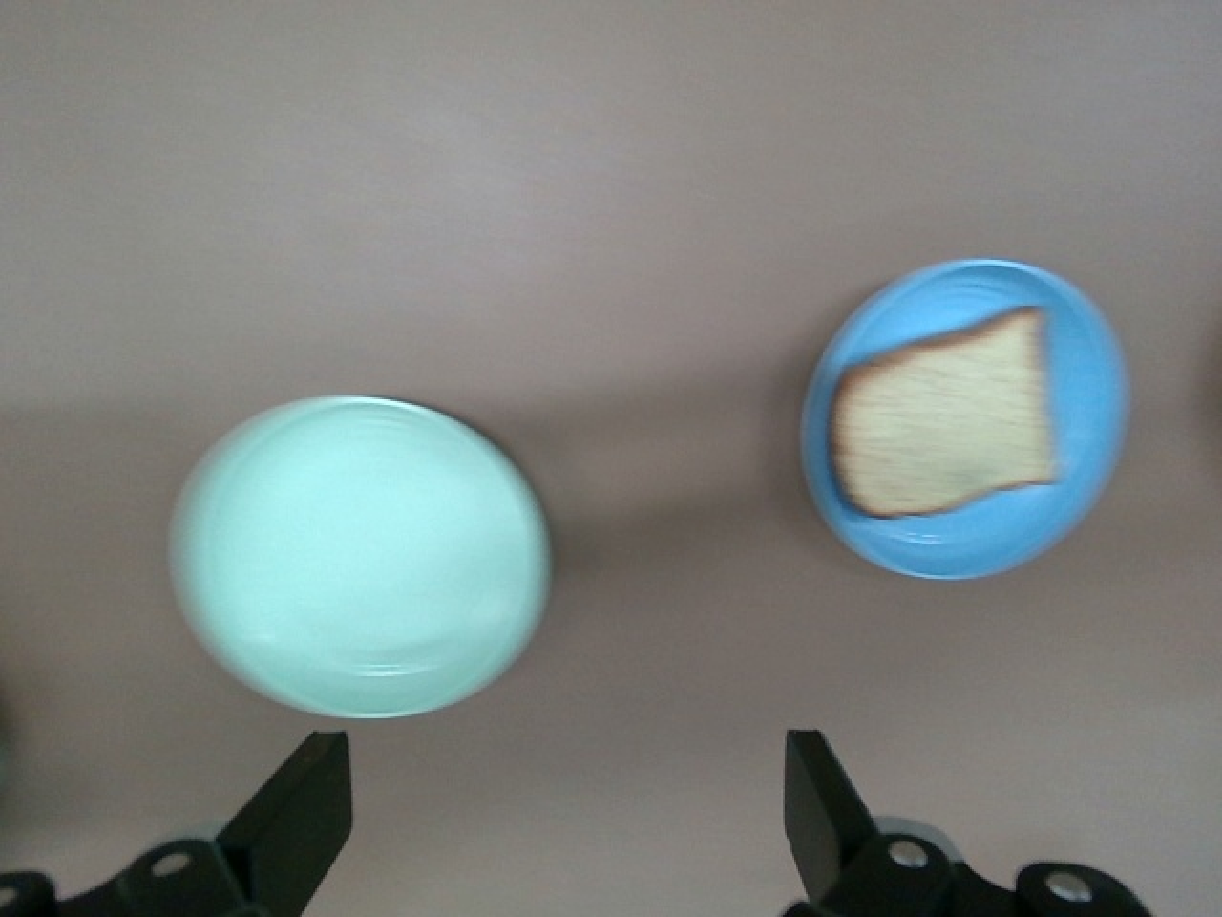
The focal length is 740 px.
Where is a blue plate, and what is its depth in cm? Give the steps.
Location: (995, 533)
Endpoints: (964, 260), (964, 577)
Apparent size = 577 - 260 = 317 px
Actual size ≈ 20.1 cm
Depth = focal length × actual size / apparent size = 740 × 20.1 / 317 = 46.9 cm
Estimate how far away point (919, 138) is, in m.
0.427
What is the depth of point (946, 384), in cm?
44.5
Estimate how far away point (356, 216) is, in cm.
39.4
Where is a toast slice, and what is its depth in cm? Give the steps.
Location: (940, 421)
Endpoints: (831, 450), (1046, 391)
Apparent size = √((1046 - 831)² + (450 - 391)²) = 223 px
Actual size ≈ 14.2 cm
Depth = focal length × actual size / apparent size = 740 × 14.2 / 223 = 47.1 cm
